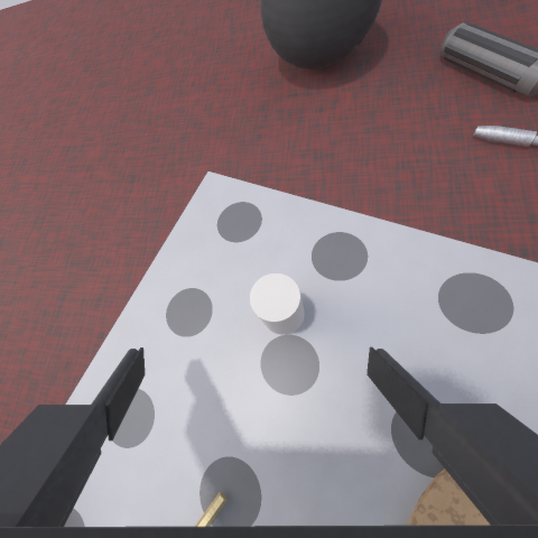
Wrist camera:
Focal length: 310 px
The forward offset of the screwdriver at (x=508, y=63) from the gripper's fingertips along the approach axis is 60 mm.
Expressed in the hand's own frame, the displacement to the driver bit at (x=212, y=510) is 17 mm to the left, 59 mm down and 8 mm back.
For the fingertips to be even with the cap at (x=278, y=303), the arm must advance 9 mm.
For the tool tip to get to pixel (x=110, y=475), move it 64 mm to the left, 62 mm down and 11 mm forward.
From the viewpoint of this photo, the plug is 141 mm away.
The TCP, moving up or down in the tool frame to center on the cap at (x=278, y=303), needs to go 20 mm up.
